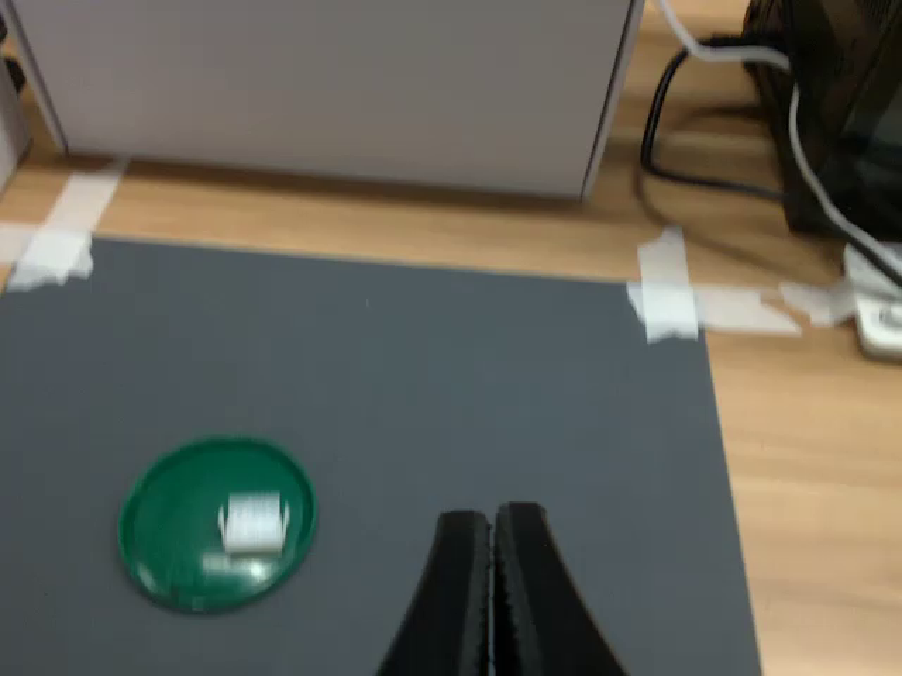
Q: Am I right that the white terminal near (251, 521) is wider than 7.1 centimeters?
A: no
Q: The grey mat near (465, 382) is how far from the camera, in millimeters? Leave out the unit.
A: 459
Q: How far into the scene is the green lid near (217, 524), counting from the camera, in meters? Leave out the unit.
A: 0.396
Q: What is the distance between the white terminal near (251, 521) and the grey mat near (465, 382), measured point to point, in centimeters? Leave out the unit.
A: 13.3
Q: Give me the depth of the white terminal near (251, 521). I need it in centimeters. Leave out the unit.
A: 39.4
